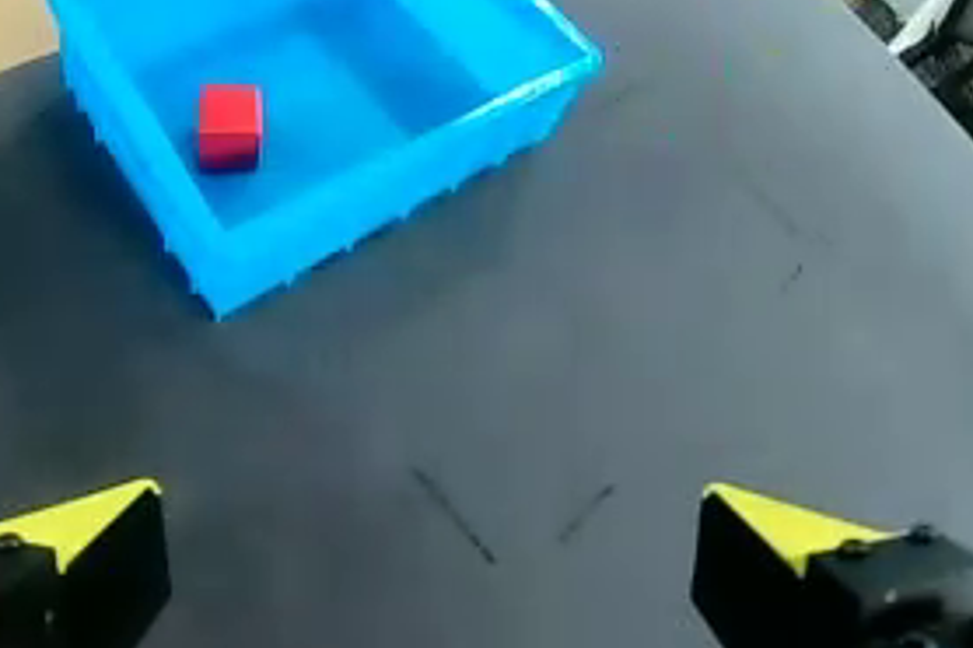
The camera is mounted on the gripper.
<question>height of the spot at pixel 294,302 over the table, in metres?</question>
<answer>Its height is 0.000 meters.</answer>
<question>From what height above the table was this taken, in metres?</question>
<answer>The camera is at 0.290 meters.</answer>
